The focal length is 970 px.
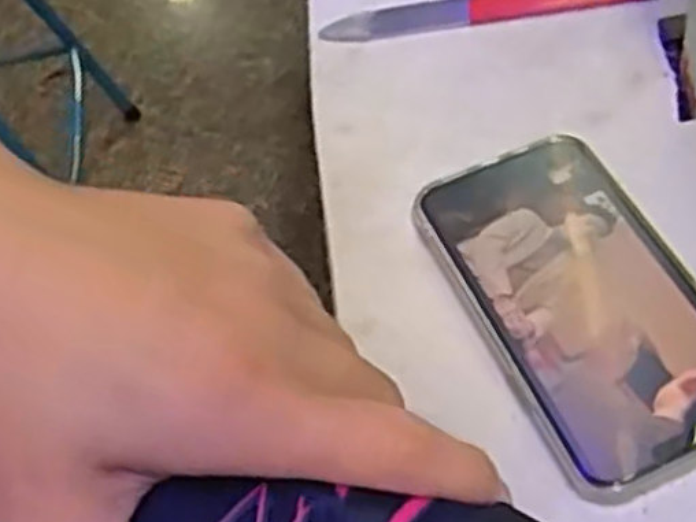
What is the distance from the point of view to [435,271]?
0.401 m

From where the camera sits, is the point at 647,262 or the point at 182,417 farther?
the point at 647,262

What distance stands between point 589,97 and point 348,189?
0.117 meters

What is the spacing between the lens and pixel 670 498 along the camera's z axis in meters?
0.318

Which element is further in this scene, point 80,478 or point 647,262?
point 647,262

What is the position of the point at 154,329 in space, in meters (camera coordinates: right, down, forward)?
(-0.046, 0.017, 0.241)

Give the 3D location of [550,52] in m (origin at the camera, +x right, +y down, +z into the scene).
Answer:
(0.097, -0.099, 0.468)

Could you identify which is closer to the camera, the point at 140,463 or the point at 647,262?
the point at 140,463

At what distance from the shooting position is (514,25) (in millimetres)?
488

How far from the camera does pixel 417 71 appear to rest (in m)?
0.479

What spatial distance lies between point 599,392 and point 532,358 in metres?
0.029

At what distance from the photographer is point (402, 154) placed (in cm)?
43.7

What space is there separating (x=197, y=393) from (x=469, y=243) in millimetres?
182

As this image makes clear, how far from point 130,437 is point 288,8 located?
1722 mm

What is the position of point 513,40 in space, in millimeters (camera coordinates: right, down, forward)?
(81, -107, 480)

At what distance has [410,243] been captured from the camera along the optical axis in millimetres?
413

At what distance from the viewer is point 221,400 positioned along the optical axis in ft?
0.774

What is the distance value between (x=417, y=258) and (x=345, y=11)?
176 mm

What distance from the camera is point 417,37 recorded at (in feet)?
1.631

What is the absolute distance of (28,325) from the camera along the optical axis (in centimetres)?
23.3

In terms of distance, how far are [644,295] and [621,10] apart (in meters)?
0.181
